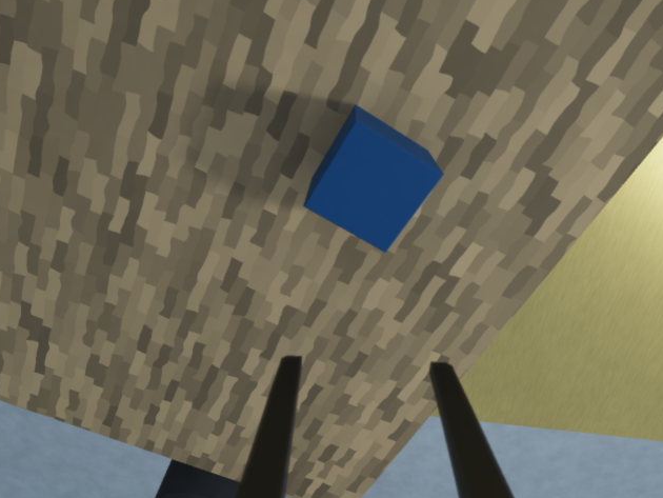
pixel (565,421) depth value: 37.2cm.
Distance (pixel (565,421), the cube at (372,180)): 30.5cm.
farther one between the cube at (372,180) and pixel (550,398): Pixel (550,398).
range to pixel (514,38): 23.9cm.
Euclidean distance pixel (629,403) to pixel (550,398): 6.7cm.
